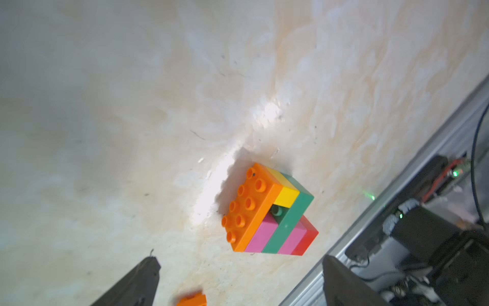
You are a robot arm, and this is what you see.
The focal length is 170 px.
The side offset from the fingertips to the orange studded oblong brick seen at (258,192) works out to 1.3 centimetres to the right.
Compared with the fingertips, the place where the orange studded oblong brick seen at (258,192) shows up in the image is higher.
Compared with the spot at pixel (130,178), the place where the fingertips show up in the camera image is lower.
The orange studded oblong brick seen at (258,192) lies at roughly 13.3 centimetres from the camera.
